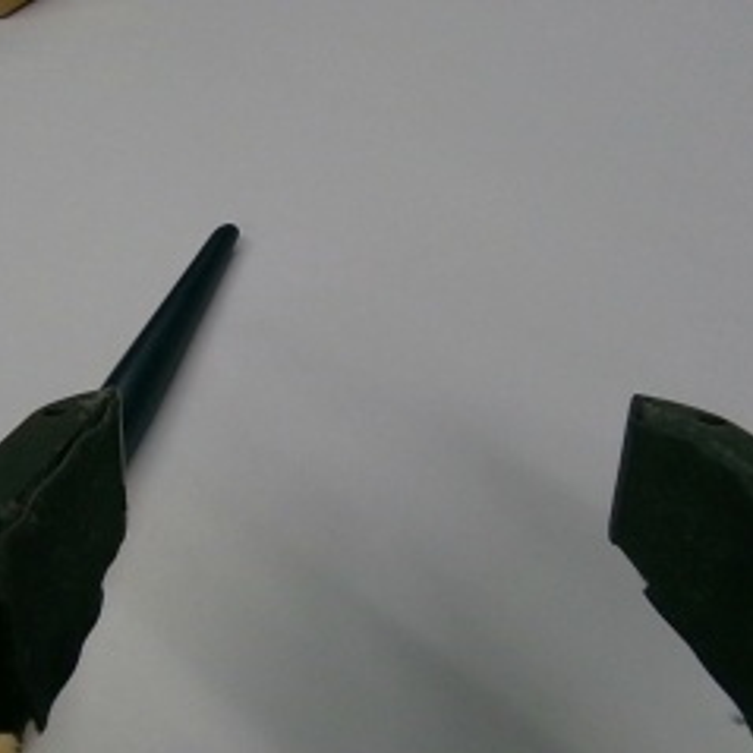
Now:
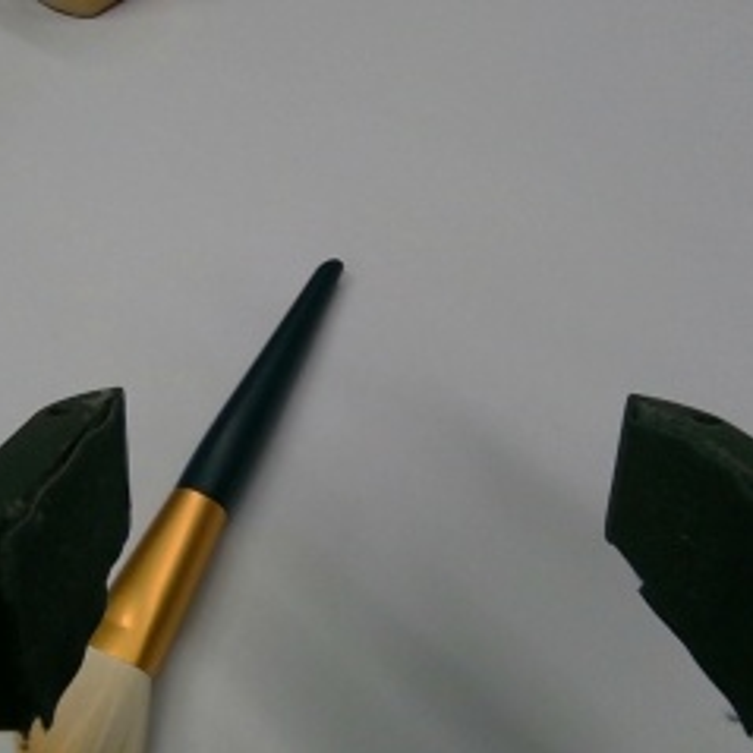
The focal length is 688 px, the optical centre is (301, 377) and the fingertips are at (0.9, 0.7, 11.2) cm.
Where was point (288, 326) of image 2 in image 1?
[177, 294]
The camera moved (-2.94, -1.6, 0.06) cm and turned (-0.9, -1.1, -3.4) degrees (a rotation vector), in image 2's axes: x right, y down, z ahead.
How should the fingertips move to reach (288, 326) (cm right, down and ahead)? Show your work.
Match in image 1: (177, 294)
Lens distortion: small
Corrected for the turn = (177, 294) rotated by (0.9, 1.1, 3.4) degrees = (196, 276)
Shift in x = 196 - 288 = -92 px
Pixels from centre = 196 - 301 = -105 px
Depth = (focal length * move right - pixels from centre * move ahead) / shift = (688 * (-2.94) - (-105) * 0.06) / (-92) = (-2022.72 - (-6.3)) / (-92) = -2016.42 / (-92) = 21.9 cm
Right of the camera = (x - centre x) * depth / focal length = (288 - 301) * 21.9 / 688 = -0.4 cm
Down from the camera = (y - centre y) * depth / focal length = (326 - 377) * 21.9 / 688 = -1.6 cm
From the fingertips = (right, down, depth) - fingertips = (-0.4, -1.6, 21.9) - (0.9, 0.7, 11.2) = (-1.3, -2.3, 10.7) cm
If I closed now, would that point be between the fingertips? no
